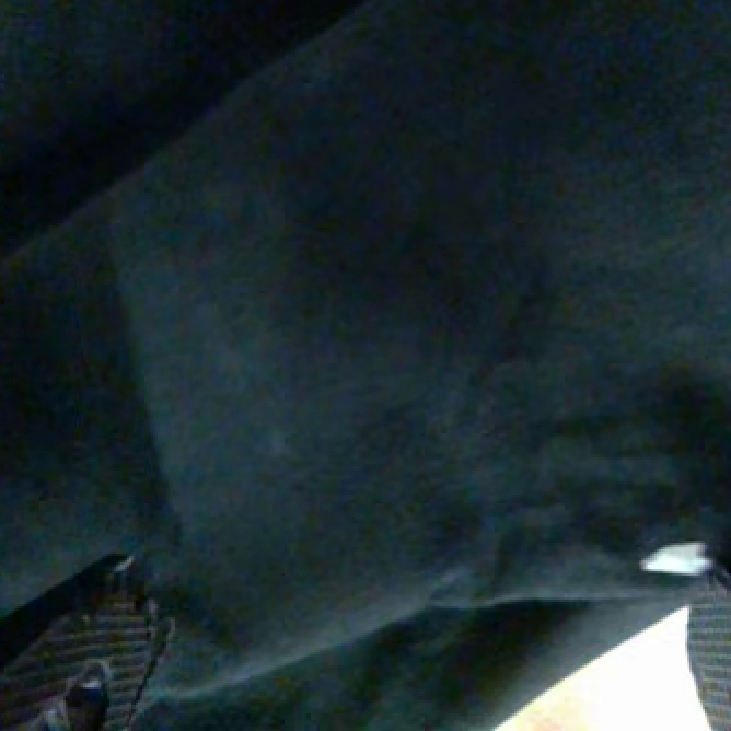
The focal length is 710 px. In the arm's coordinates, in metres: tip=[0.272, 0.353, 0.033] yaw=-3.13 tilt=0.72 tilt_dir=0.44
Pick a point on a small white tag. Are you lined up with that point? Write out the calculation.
Small white tag: at (679, 559)
Spot straight below the gripper: (474, 530)
Error right in the picture: about 0.025 m
Error up in the picture: about 0.004 m
Picture right, in the arm's axes = (cos(yaw), sin(yaw)) = (cos(-3.13), sin(-3.13)) = (-1.000, -0.012)
Picture up, in the arm's axes = (-sin(yaw), cos(yaw)) = (0.012, -1.000)
Move = error right * picture right + error up * picture up = 0.025 * (-1.000, -0.012) + 0.004 * (0.012, -1.000) = (-0.025, -0.004) m
New position = tip + move = (0.272, 0.353) + (-0.025, -0.004) = (0.247, 0.349) m
Distance to move = sqrt((-0.025)^2 + (-0.004)^2) = 0.025 m
Lined up (within 0.02 m)? 0.025 >= 0.02, so no
